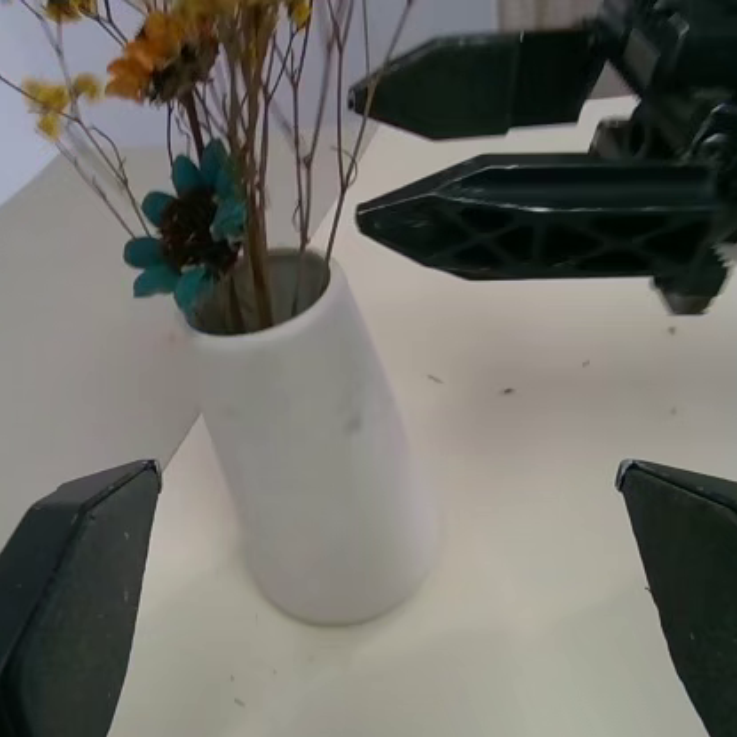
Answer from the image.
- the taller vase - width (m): 0.068
